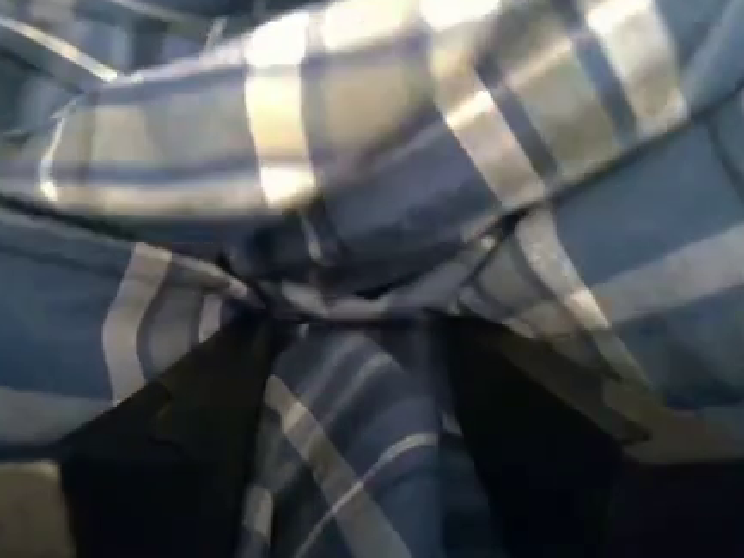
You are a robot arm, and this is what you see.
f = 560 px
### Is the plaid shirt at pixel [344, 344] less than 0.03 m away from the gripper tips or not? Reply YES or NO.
YES.

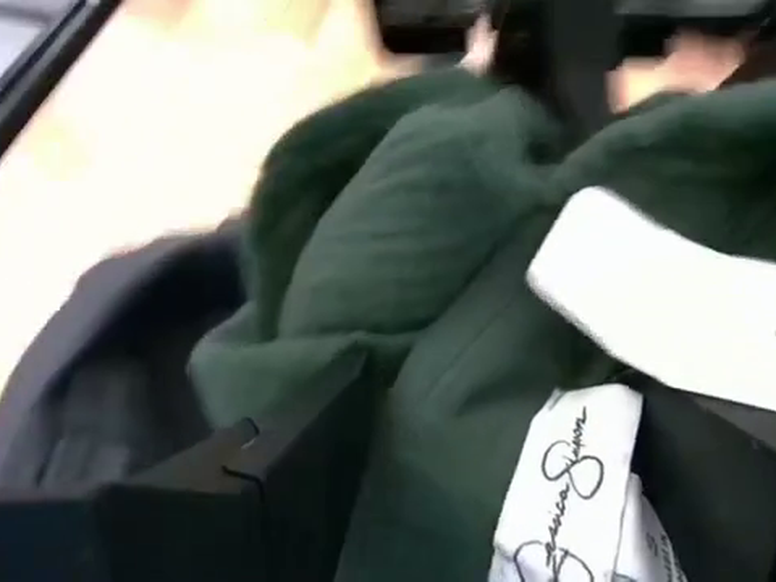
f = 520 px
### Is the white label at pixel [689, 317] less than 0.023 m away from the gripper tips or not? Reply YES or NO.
NO.

